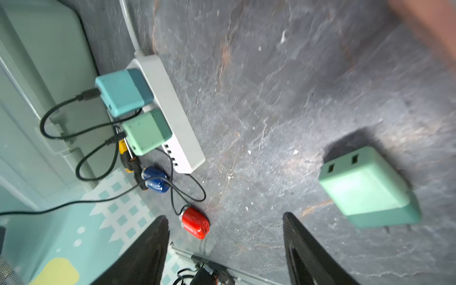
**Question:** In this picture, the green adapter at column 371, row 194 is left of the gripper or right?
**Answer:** right

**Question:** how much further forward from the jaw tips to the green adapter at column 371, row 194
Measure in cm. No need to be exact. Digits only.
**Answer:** 2

